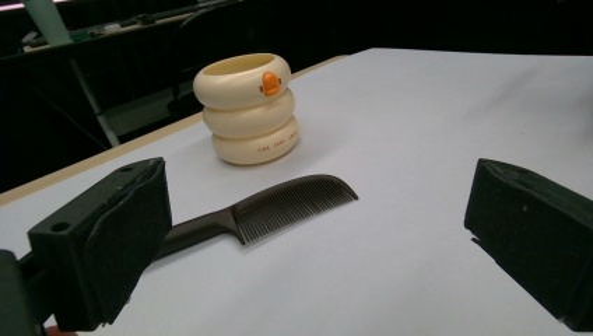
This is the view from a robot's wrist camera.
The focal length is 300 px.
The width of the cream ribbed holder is 95 millimeters.
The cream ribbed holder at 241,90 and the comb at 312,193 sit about 116 millimeters from each other.
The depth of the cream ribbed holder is 283 millimeters.
